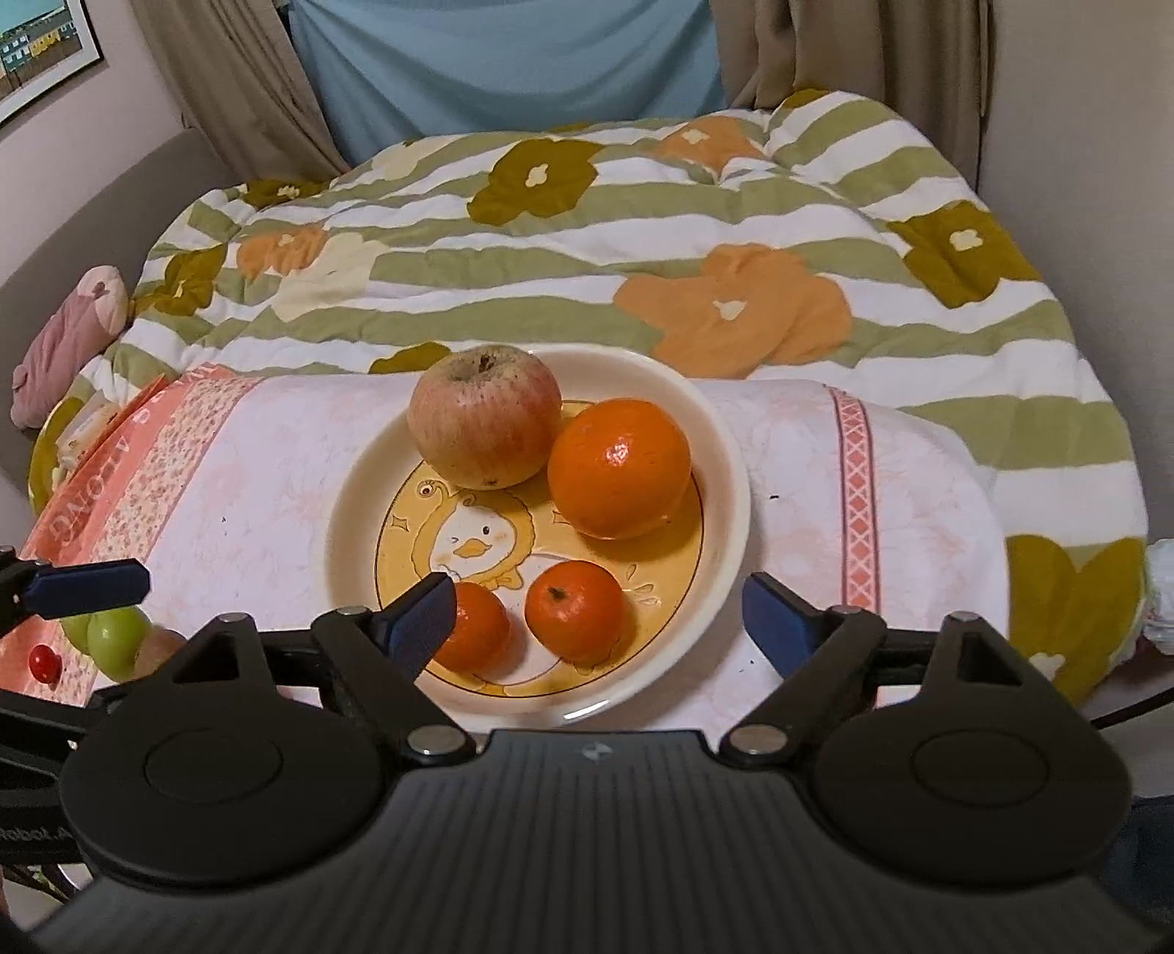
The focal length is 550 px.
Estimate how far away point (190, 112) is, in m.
1.09
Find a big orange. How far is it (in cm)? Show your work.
Location: (617, 468)
Opposite edges: (547, 468), (690, 468)
Size in pixels = 690 - 547 = 143 px
True size ≈ 6.1 cm
Depth = focal length · true size / size in pixels = 550 · 6.1 / 143 = 23.5 cm
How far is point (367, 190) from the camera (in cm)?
109.5
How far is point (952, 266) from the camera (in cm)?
58.5
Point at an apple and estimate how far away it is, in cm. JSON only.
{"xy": [486, 409], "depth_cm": 23.1}
